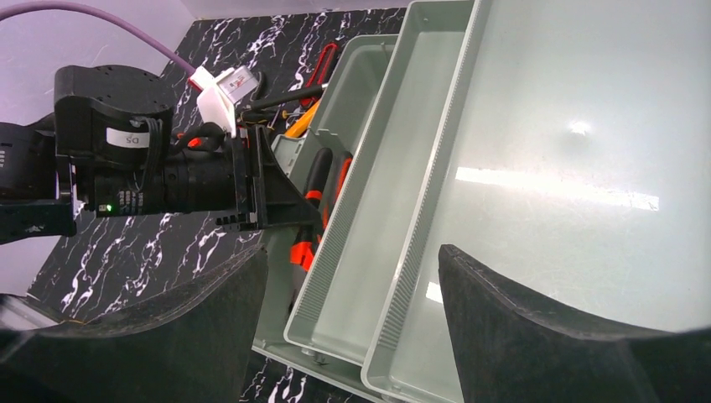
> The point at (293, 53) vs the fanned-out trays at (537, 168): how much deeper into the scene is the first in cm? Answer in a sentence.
Along the depth axis, the point at (293, 53) lies beyond the fanned-out trays at (537, 168) by 46.9 centimetres.
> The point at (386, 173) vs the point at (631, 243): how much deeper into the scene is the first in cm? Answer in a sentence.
Along the depth axis, the point at (386, 173) lies beyond the point at (631, 243) by 15.0 centimetres.
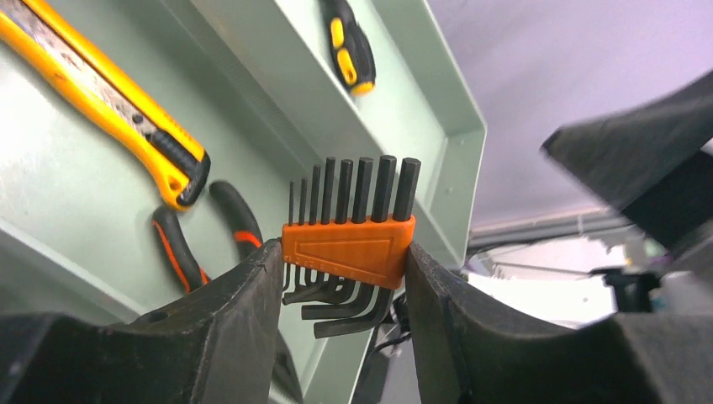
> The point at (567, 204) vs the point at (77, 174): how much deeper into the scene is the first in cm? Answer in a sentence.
Along the depth axis, the point at (567, 204) lies beyond the point at (77, 174) by 49.2 centimetres.
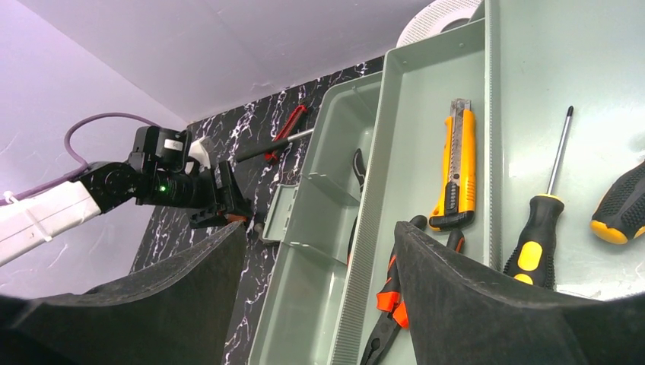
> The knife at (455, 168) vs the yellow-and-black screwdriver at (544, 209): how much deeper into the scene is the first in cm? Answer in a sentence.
Along the depth axis, the knife at (455, 168) lies beyond the yellow-and-black screwdriver at (544, 209) by 11.4 centimetres.
